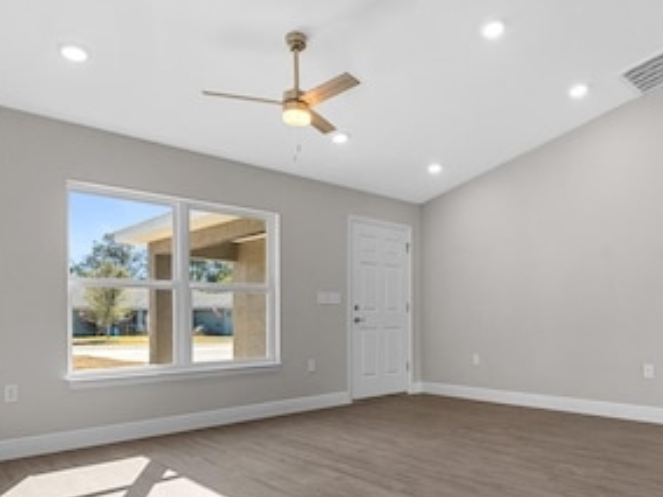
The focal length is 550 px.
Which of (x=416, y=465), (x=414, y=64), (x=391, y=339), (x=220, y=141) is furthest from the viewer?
(x=391, y=339)

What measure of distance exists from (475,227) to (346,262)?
1650mm

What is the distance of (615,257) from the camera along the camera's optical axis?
203 inches

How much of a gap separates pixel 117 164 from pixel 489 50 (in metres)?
3.15

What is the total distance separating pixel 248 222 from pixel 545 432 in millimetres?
3599

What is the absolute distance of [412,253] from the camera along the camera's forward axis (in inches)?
288

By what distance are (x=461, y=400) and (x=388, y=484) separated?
347cm

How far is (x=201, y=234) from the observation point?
218 inches

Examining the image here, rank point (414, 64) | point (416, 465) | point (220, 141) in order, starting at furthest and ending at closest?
1. point (220, 141)
2. point (414, 64)
3. point (416, 465)

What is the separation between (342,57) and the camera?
4161 mm

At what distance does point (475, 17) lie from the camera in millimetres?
3860

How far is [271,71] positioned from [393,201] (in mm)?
3250

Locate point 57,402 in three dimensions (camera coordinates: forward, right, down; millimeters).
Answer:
(4494, -2055, 1239)

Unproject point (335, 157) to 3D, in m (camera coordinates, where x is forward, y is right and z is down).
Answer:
(5.81, 0.11, -0.87)

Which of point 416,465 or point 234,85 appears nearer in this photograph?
point 416,465

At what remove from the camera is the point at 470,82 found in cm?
464

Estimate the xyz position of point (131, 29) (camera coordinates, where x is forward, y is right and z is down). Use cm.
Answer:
(382, -115, -129)

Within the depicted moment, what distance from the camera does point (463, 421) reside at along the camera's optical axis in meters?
5.08

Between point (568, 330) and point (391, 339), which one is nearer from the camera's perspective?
point (568, 330)

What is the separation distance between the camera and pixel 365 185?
6664mm

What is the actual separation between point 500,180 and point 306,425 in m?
3.60

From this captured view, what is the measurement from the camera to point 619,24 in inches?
157

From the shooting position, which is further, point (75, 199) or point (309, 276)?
point (309, 276)
